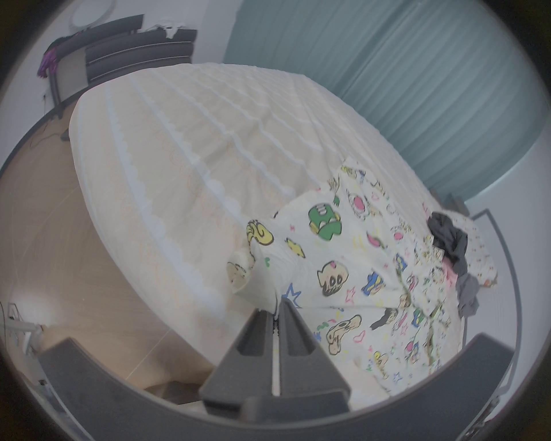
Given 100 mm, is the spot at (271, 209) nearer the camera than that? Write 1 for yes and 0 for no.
0
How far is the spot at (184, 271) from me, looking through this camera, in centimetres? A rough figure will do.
12 cm.
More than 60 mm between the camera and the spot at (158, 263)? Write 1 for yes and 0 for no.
1
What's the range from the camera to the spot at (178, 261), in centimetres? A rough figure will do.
12 cm.
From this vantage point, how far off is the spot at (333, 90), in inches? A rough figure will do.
42 in.
